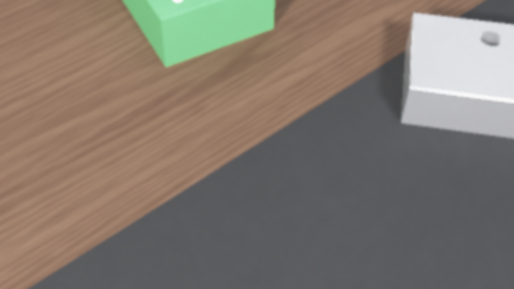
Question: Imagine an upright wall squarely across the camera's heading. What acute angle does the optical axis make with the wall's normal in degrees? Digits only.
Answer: 51

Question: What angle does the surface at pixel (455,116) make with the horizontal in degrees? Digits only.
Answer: 90

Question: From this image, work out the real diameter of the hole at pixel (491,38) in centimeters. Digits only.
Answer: 1.1

